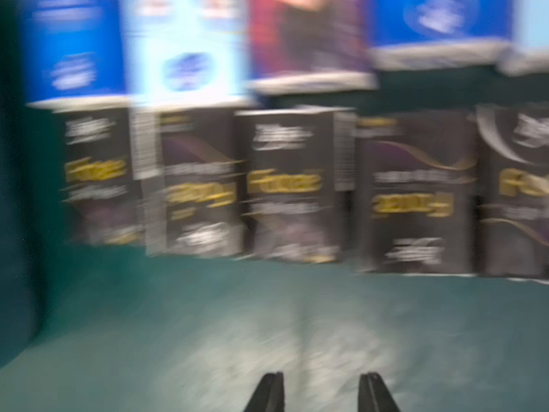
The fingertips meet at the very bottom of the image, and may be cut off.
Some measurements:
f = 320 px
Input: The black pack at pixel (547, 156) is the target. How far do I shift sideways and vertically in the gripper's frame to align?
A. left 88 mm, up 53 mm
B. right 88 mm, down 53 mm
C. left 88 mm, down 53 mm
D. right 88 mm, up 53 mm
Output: D
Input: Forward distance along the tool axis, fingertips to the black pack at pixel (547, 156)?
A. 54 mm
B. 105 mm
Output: A
